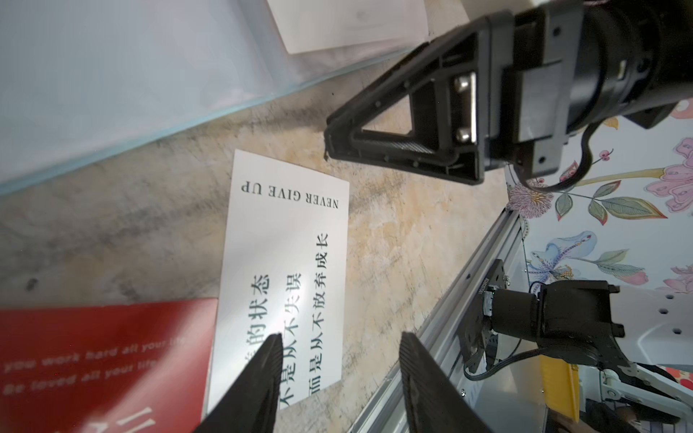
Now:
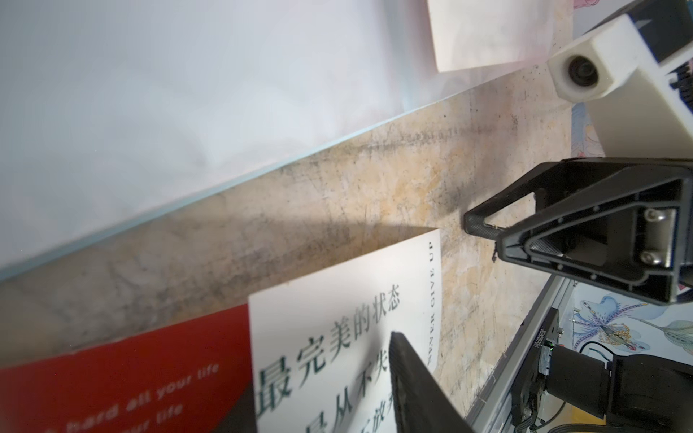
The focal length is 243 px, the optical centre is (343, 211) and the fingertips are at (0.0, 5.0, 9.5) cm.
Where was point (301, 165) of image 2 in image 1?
[178, 140]
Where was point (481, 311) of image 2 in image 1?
[406, 261]
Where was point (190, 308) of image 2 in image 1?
[81, 254]
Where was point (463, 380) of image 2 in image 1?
[394, 321]
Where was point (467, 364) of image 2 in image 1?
[397, 307]
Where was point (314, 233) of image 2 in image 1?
[201, 194]
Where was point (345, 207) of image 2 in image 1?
[231, 173]
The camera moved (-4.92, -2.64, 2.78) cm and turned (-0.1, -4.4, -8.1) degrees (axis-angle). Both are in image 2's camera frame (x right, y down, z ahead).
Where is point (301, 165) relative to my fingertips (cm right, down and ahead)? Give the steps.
Match in image 1: (178, 140)
Lens distortion: small
Corrected for the turn = (178, 140) rotated by (0.1, 4.4, 8.1) degrees = (215, 123)
Parallax in x = 215 - 301 = -86 px
Pixels from centre = 215 - 343 = -128 px
Depth = (focal length * move right - pixels from centre * move ahead) / parallax = (243 * (-4.92) - (-128) * 2.78) / (-86) = (-1195.56 - (-355.84)) / (-86) = -839.72 / (-86) = 9.8 cm
Right of the camera: about -1.7 cm
Down from the camera: about -1.7 cm
From the fingertips = (right, down, depth) - fingertips = (-1.7, -1.7, 9.8) - (0.0, 5.0, 9.5) = (-1.7, -6.7, 0.3) cm
Between the fingers? no
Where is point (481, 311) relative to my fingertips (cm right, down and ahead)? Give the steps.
Match in image 1: (406, 261)
Lens distortion: small
Corrected for the turn = (406, 261) rotated by (0.1, 4.4, 8.1) degrees = (418, 272)
Parallax in x = 418 - 481 = -63 px
Pixels from centre = 418 - 343 = 75 px
Depth = (focal length * move right - pixels from centre * move ahead) / parallax = (243 * (-4.92) - 75 * 2.78) / (-63) = (-1195.56 - 208.5) / (-63) = -1404.06 / (-63) = 22.3 cm
Right of the camera: about 12.7 cm
Down from the camera: about 8.7 cm
From the fingertips = (right, down, depth) - fingertips = (12.7, 8.7, 22.3) - (0.0, 5.0, 9.5) = (12.7, 3.7, 12.8) cm
Between the fingers? no
